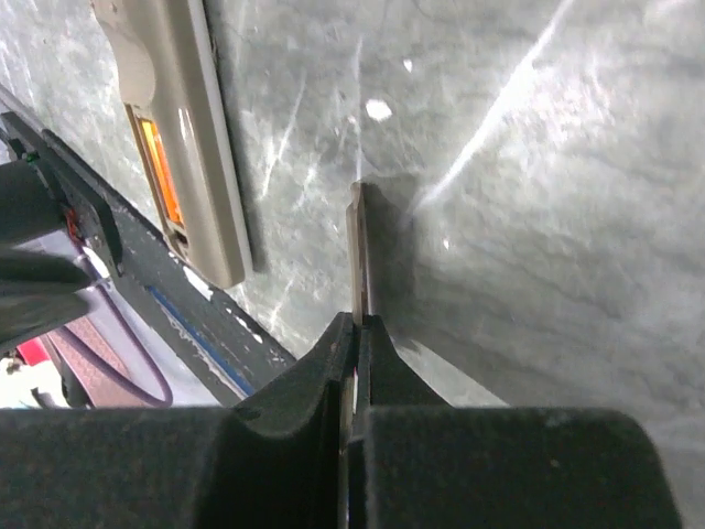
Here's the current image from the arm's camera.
What distance separates point <279, 136> from the camera, in m? Answer in JSON.
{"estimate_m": 0.157}
What distance separates point <484, 29> from the camera, in m? Answer in JSON.
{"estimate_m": 0.090}
What distance separates point <192, 284> from the camera, in m? Answer in JSON.
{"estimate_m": 0.291}
What distance separates point <384, 357> from the camera, in m? Answer in JSON.
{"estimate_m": 0.103}
What distance separates point <663, 108> from the camera, in m? Answer in JSON.
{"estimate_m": 0.074}
What distance separates point <347, 314> from the camera, in m? Answer in JSON.
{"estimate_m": 0.142}
Could you tell me how far apart point <384, 357> and point <347, 314> really are, in m? Answer in JSON.
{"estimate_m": 0.040}
